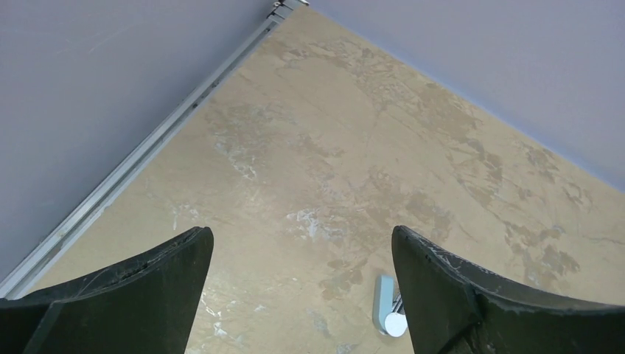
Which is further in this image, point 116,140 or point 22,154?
point 116,140

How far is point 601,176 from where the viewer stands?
21.67 inches

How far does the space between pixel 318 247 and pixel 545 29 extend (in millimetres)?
423

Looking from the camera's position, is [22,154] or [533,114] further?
[533,114]

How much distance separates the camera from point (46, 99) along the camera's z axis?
0.956ft

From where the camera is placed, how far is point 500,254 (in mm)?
454

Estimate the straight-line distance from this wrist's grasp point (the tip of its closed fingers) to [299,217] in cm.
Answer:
26.8

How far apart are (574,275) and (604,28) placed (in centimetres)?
34.0

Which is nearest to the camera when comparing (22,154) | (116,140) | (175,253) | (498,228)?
(175,253)

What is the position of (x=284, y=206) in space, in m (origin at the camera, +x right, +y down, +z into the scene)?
(-0.042, 0.035, 0.416)

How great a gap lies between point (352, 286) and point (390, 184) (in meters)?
0.16

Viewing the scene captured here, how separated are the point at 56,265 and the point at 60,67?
0.685 ft

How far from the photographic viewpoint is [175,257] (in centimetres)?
10.8

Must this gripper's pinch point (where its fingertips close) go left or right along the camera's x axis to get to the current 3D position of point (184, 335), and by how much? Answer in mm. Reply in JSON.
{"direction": "left", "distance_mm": 42}

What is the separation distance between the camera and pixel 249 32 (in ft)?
1.77

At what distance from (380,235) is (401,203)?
0.196 ft

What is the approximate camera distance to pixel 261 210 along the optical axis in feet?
1.34

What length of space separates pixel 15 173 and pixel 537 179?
2.278ft

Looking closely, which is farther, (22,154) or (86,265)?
(86,265)

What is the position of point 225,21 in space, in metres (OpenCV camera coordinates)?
(-0.142, -0.244, 0.484)

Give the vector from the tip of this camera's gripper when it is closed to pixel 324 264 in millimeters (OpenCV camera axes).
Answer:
(17, 81, 250)

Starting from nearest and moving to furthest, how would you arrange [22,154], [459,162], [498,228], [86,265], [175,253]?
[175,253]
[22,154]
[86,265]
[498,228]
[459,162]

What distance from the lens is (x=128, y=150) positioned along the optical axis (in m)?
0.42

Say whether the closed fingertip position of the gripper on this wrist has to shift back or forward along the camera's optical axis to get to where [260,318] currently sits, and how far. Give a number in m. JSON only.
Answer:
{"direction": "forward", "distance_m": 0.212}

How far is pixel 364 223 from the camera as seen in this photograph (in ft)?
1.41

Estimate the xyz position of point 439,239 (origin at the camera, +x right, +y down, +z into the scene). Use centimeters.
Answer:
(17.2, 8.3, 44.4)

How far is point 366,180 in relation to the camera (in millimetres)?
456
